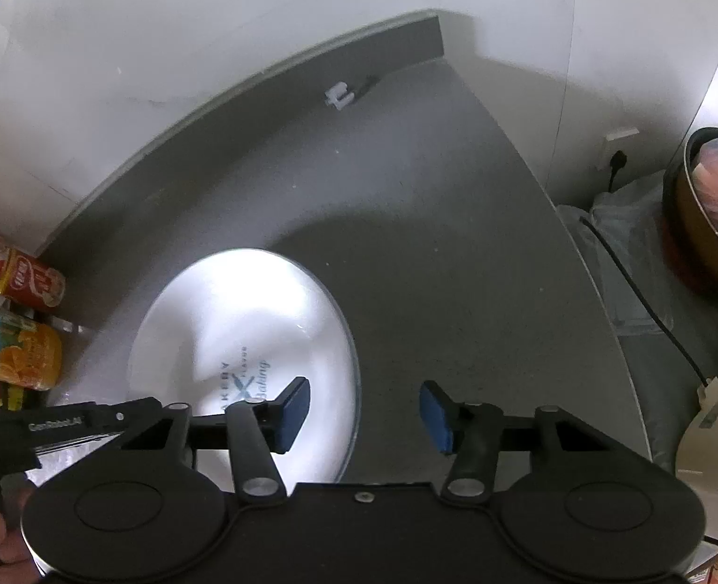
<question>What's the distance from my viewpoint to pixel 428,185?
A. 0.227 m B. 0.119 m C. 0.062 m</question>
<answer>A.</answer>
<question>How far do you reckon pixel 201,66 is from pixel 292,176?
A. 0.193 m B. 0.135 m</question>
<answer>B.</answer>
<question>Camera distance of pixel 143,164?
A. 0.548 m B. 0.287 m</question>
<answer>B.</answer>
